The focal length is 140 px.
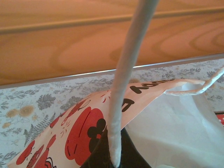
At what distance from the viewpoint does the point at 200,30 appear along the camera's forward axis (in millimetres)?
524

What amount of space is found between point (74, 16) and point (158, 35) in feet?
0.986

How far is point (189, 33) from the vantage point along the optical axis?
52.2 centimetres

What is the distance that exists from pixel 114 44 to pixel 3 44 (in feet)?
1.156

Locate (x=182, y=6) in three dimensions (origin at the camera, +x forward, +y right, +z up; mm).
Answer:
(444, 230, 255)

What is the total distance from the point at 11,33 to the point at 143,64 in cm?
47.4

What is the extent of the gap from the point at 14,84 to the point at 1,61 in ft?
0.298

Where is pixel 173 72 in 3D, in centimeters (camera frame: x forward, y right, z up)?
(52.4, 23.5, 4.4)

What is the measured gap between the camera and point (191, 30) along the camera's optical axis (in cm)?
51.5

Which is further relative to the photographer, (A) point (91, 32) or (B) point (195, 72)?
(B) point (195, 72)

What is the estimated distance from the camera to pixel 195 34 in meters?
0.533

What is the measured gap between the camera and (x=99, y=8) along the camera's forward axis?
40.1 centimetres

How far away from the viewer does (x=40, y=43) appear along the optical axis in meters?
0.436

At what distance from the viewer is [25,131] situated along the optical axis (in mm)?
364

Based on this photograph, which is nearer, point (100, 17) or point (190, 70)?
point (100, 17)

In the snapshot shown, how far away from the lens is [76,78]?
509 mm

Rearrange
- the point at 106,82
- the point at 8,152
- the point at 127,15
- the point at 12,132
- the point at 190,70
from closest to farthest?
the point at 8,152
the point at 12,132
the point at 127,15
the point at 106,82
the point at 190,70
